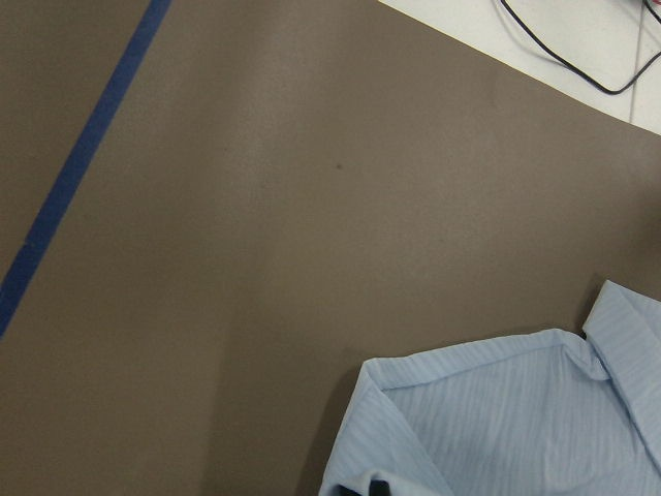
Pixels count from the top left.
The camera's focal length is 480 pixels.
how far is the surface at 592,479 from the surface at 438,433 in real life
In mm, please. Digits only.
96
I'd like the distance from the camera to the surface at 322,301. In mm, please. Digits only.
246
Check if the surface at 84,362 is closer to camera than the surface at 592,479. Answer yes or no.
Yes.
